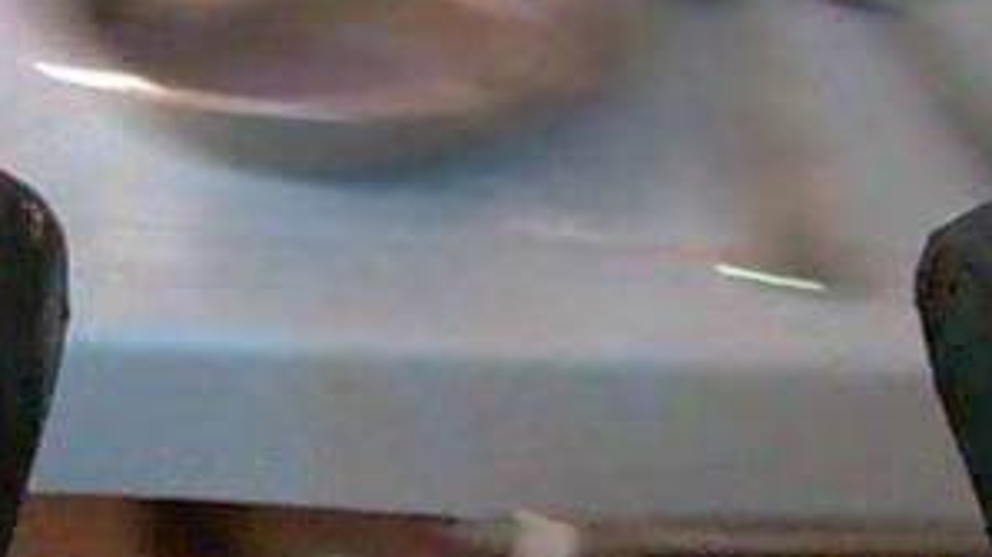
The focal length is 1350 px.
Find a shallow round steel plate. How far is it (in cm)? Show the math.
Pixel: (346, 18)
Edge pixels: (64, 19), (635, 19)
Apparent span = 635 - 64 = 571 px
Actual span ~ 13.7 cm
Distance from the camera = focal length * actual span / apparent span = 1350 * 13.7 / 571 = 32.4 cm
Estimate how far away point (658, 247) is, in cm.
25.4
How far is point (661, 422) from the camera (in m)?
0.250
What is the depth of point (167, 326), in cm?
25.0
